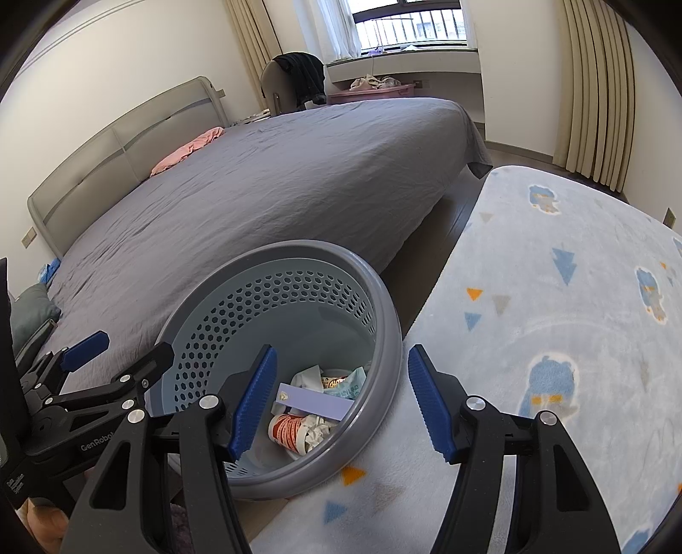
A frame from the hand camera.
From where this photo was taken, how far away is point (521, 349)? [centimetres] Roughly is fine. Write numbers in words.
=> Seventeen centimetres.
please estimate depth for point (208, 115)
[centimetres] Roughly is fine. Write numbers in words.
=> One hundred sixty-eight centimetres.
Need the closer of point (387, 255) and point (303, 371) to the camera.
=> Point (303, 371).
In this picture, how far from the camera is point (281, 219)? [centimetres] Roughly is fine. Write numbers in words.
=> Thirty-nine centimetres.
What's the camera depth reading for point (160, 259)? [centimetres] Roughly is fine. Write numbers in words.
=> Thirty-six centimetres.
